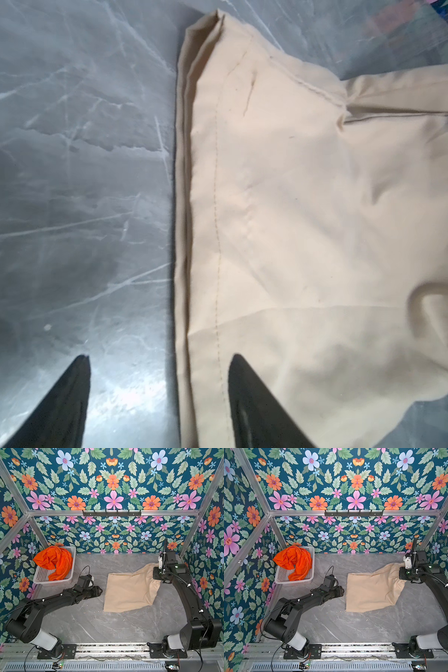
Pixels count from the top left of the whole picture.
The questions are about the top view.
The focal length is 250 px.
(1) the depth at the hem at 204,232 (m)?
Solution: 0.159m.
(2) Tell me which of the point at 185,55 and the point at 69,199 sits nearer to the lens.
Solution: The point at 69,199.
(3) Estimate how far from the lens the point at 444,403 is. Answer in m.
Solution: 0.430m.
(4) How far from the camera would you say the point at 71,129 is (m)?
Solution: 0.119m.
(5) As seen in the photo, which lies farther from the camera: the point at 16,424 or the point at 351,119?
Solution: The point at 351,119.
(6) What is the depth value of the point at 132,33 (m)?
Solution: 0.147m.
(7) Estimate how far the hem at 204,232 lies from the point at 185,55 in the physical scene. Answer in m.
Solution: 0.115m.
